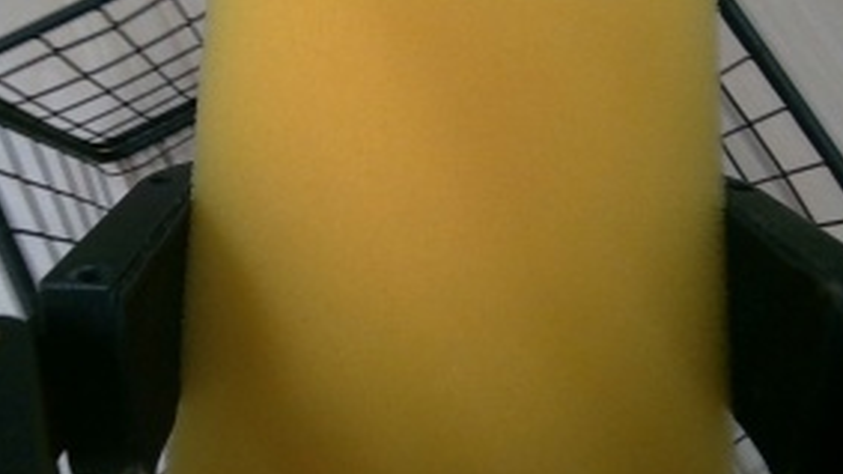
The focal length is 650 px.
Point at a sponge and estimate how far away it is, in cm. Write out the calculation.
Location: (460, 183)
Edges: (195, 190), (722, 190)
Size in pixels = 722 - 195 = 527 px
Physical size ≈ 6.8 cm
Depth = focal length · physical size / size in pixels = 650 · 6.8 / 527 = 8.4 cm
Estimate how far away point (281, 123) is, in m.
0.083
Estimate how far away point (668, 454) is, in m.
0.078
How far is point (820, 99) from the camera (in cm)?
20.9
